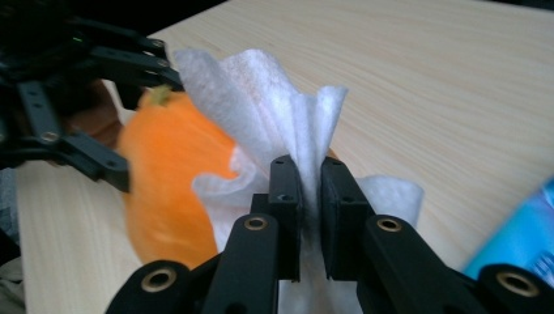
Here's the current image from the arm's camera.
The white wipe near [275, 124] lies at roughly 11.7 centimeters from the camera.
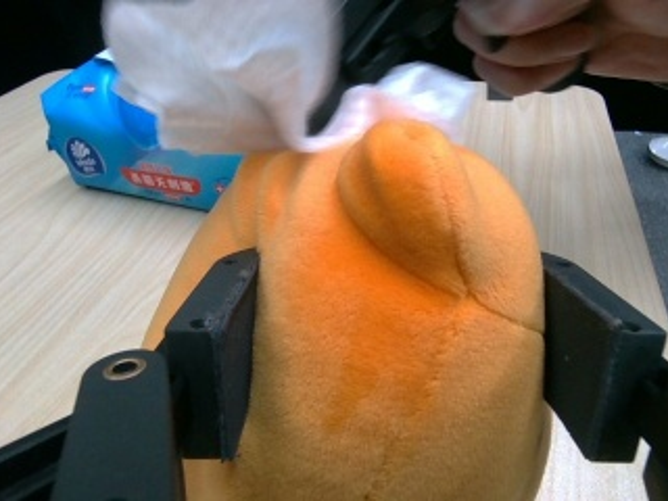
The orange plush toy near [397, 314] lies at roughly 7.9 centimeters from the camera.
